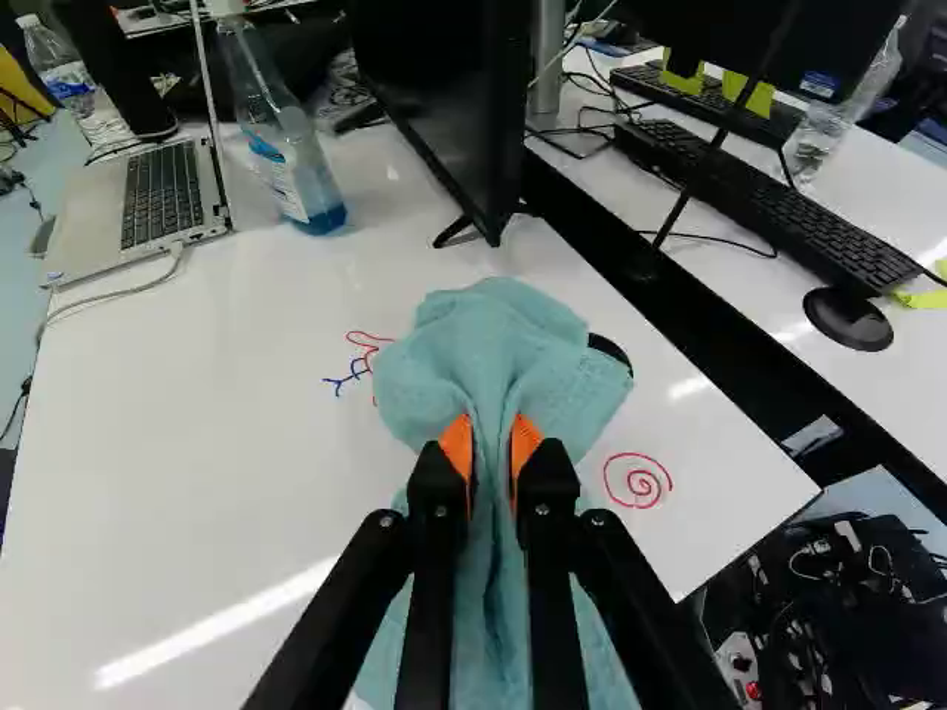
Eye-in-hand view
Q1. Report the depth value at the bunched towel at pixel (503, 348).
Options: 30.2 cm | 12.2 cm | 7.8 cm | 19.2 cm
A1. 19.2 cm

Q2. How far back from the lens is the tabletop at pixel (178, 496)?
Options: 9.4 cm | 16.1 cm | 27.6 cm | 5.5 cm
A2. 27.6 cm

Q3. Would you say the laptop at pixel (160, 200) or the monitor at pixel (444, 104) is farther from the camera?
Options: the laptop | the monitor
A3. the laptop

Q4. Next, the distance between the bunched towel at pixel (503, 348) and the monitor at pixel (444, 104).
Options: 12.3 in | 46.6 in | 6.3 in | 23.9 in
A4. 12.3 in

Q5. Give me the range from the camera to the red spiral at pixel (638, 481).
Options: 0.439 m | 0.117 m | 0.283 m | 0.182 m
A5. 0.283 m

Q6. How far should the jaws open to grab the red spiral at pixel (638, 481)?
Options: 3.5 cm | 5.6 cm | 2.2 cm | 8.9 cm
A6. 5.6 cm

